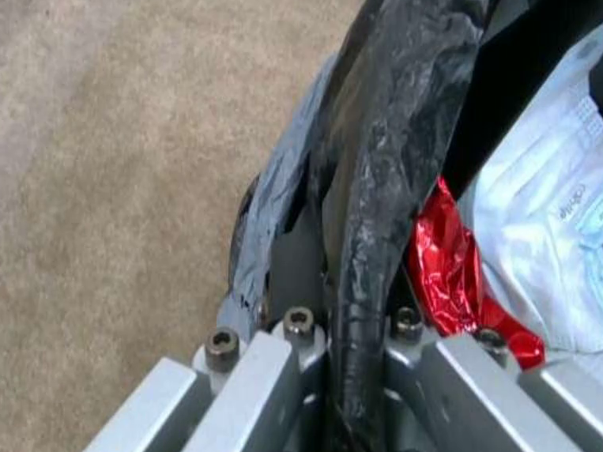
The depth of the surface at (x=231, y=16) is 26.1in.
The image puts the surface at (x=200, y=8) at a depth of 25.6in.
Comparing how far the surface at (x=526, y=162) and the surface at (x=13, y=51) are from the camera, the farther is the surface at (x=13, y=51).
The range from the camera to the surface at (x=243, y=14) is 26.5in.
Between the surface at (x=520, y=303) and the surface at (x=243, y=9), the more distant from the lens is the surface at (x=243, y=9).
